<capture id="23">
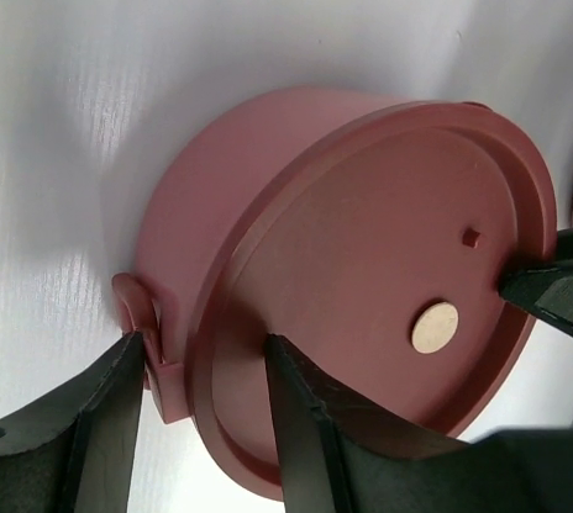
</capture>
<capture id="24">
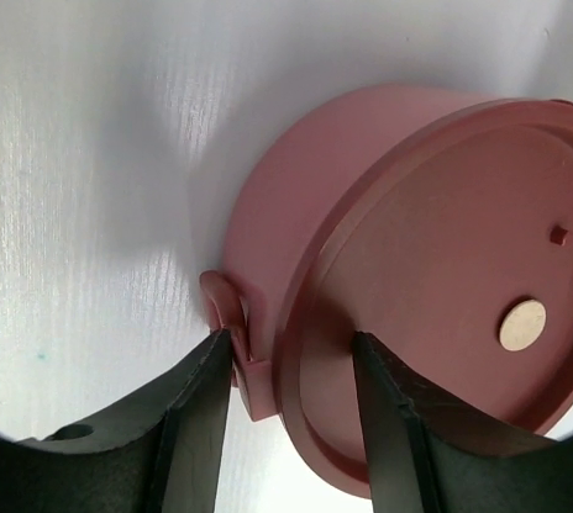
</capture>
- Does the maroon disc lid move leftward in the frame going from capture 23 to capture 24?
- No
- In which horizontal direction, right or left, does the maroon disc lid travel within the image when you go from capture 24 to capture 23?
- Left
